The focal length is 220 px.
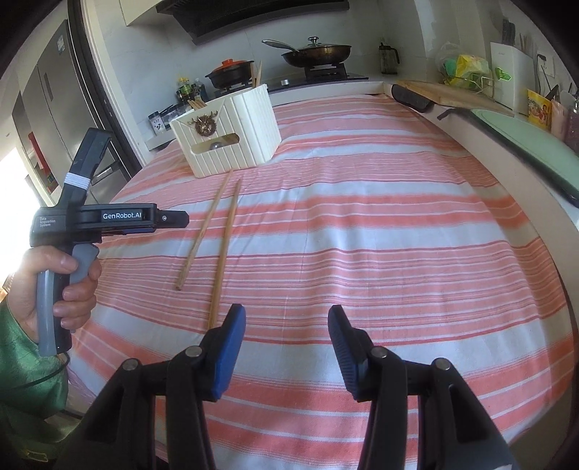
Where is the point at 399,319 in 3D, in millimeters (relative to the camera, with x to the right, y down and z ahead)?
(77, 47, 132)

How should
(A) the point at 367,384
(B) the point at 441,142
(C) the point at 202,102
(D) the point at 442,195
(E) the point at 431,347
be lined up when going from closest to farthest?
(A) the point at 367,384 → (E) the point at 431,347 → (D) the point at 442,195 → (B) the point at 441,142 → (C) the point at 202,102

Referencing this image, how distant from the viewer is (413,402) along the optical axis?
3.62 inches

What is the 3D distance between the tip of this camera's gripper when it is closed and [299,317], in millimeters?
27

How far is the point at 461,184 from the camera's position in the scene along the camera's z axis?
20.2 cm

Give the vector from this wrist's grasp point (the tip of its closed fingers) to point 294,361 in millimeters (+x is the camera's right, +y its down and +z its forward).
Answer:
(4, 35, 0)

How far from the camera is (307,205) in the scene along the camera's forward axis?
0.783ft

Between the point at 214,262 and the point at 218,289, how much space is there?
3.7cm

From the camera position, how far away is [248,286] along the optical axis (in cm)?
18.4

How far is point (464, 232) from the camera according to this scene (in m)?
0.159

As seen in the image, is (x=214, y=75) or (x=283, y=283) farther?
(x=214, y=75)

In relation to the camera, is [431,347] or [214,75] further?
[214,75]

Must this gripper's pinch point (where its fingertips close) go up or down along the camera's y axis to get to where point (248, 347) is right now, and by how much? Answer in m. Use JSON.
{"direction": "down", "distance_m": 0.032}

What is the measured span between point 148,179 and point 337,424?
62.0 cm

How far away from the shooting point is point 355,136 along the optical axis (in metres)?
0.338

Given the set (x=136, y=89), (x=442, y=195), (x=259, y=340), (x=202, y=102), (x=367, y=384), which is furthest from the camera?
(x=136, y=89)

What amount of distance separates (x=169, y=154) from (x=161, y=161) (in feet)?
0.150

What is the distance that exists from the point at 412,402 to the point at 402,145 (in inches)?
13.56

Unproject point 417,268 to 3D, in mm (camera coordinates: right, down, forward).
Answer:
(104, 14, 154)

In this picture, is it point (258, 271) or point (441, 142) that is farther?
point (441, 142)

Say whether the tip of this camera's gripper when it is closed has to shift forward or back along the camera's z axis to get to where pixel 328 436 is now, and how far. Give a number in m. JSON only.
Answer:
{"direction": "back", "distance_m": 0.039}

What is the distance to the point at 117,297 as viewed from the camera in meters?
0.212

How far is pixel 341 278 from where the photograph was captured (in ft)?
0.545

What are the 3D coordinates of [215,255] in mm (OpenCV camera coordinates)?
(-72, 6, 220)

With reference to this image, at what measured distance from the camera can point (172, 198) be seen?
351mm

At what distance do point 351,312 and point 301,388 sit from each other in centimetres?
6.1

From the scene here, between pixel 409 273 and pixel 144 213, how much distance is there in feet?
0.711
